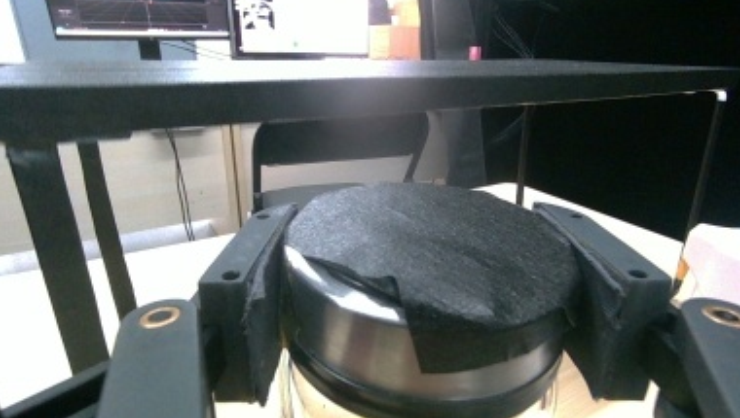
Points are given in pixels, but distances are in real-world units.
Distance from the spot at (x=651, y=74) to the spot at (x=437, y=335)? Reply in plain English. It's about 30.6 cm.
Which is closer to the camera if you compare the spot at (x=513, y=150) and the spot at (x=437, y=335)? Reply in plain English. The spot at (x=437, y=335) is closer.
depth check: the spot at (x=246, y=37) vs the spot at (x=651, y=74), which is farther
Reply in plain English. The spot at (x=246, y=37), I'd say.
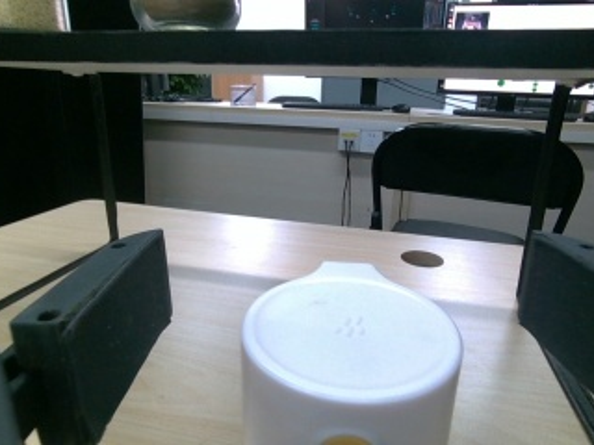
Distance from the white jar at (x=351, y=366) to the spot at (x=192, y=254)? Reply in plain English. It's about 40.3 cm.
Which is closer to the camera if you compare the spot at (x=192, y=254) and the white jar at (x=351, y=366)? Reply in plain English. The white jar at (x=351, y=366) is closer.
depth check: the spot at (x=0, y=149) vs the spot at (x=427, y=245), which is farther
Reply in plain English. The spot at (x=0, y=149), I'd say.
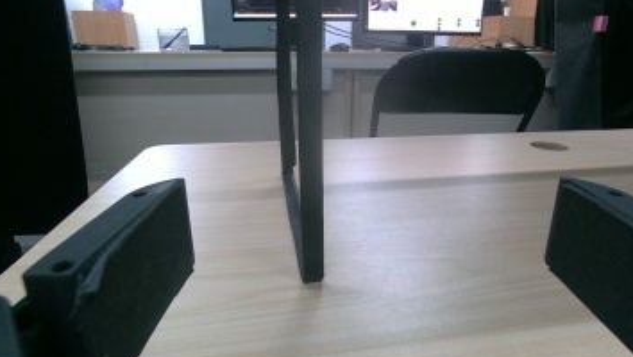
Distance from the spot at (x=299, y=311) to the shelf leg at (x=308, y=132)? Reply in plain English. It's about 9.5 cm.
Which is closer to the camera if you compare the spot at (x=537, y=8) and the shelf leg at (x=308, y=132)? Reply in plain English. The shelf leg at (x=308, y=132) is closer.
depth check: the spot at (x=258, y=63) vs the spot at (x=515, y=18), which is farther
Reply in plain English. The spot at (x=515, y=18), I'd say.
